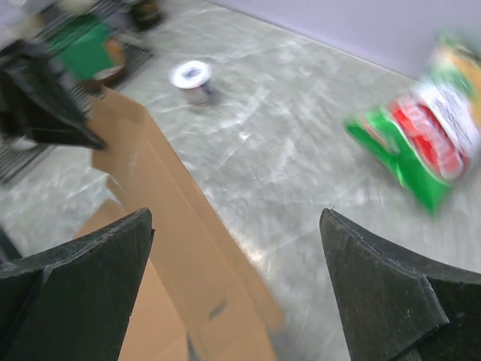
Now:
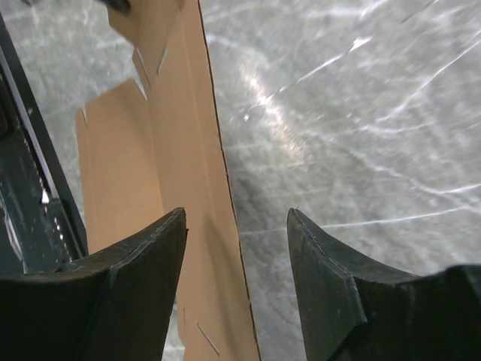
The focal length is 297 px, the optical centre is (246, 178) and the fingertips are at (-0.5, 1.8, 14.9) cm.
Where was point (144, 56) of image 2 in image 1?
[117, 174]
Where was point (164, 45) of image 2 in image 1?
[131, 152]
